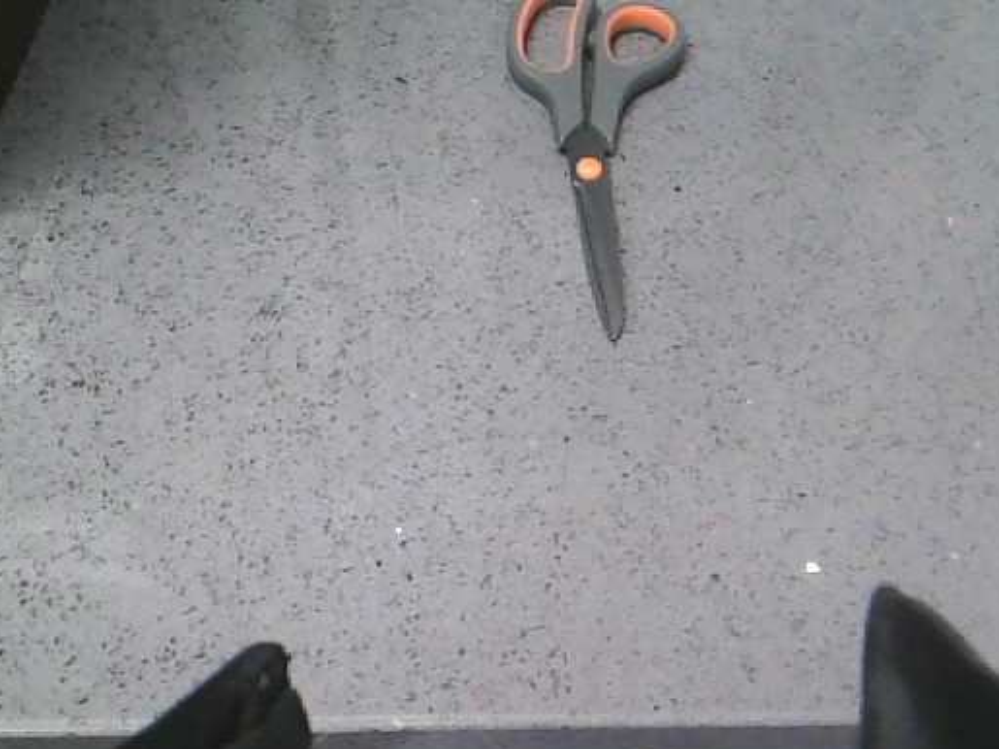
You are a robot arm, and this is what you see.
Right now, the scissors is 0.339 meters from the gripper tips.
